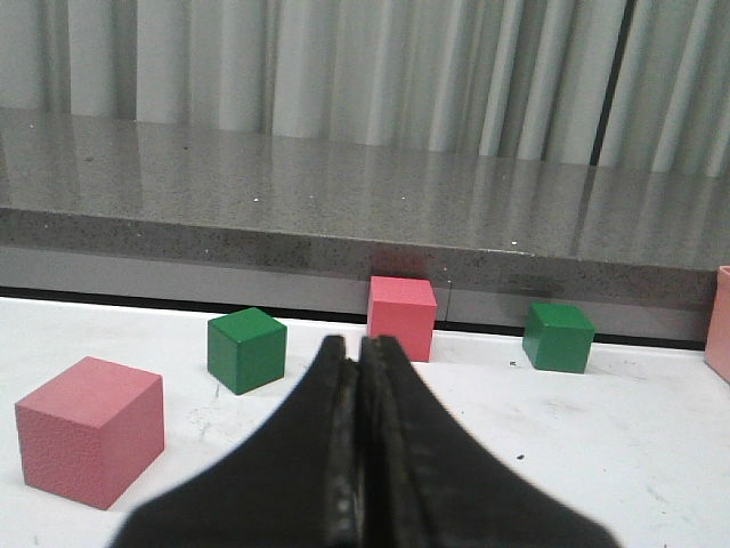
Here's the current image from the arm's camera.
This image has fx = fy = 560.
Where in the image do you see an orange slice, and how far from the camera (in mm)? I can't spot any orange slice.
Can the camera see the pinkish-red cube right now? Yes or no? yes
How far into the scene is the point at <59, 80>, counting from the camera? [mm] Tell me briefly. About 1158 mm.
